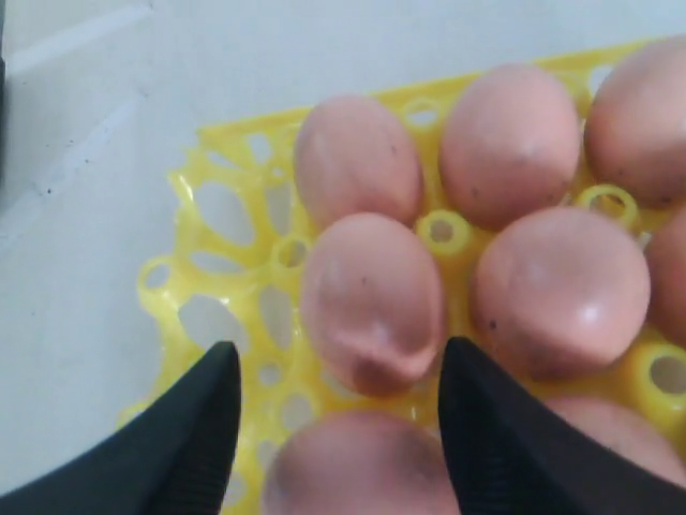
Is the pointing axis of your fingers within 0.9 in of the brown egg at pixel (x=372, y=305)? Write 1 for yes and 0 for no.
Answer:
1
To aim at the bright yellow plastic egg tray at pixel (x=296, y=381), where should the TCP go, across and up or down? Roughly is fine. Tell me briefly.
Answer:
Jog 1 in to the left and 1 in down.
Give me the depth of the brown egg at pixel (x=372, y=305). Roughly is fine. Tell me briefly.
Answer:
5 in or so.
